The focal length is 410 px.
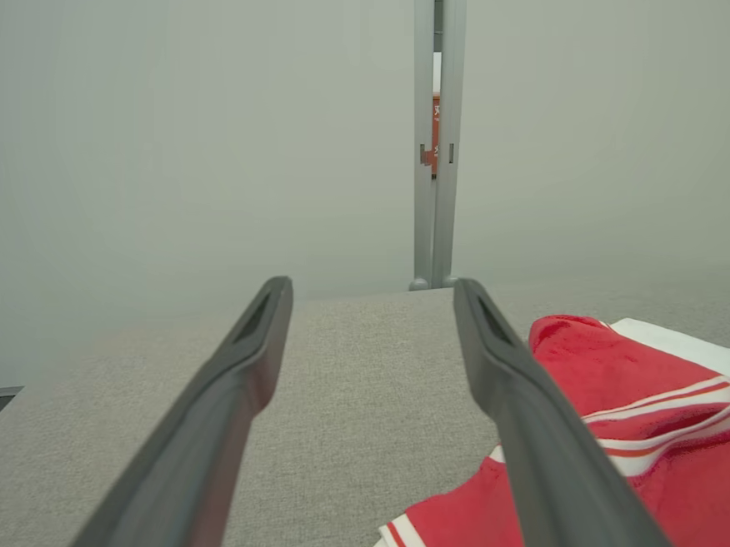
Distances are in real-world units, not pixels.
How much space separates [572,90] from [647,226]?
0.338m

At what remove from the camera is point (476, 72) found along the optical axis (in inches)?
26.64

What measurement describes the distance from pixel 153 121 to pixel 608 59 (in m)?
0.776

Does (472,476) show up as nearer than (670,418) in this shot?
No

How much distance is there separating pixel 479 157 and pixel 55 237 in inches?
30.17

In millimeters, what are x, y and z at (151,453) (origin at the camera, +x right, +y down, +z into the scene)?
(-32, 27, 60)

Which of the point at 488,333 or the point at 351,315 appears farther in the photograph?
the point at 351,315

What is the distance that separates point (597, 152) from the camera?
756mm

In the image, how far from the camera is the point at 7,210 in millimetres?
663

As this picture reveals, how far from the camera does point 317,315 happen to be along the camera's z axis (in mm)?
450

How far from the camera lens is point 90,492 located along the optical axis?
256 mm

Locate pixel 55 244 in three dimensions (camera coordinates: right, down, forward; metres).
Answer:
(-0.546, -0.052, 0.697)

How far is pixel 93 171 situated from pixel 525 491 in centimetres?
78.9

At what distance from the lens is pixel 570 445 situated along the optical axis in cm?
6.3

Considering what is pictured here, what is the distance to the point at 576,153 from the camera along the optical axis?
2.468 ft

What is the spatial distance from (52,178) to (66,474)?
0.579 meters

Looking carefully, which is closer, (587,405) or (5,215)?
(587,405)

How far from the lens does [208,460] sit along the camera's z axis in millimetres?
62

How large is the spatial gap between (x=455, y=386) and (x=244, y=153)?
1.761ft

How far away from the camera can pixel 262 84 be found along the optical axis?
2.111 feet

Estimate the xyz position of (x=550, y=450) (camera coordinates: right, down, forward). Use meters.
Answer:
(0.029, 0.028, 0.063)

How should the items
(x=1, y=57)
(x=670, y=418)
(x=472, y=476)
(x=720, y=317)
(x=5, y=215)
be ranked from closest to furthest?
(x=670, y=418) < (x=472, y=476) < (x=720, y=317) < (x=1, y=57) < (x=5, y=215)

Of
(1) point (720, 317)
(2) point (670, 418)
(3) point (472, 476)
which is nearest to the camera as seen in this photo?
(2) point (670, 418)
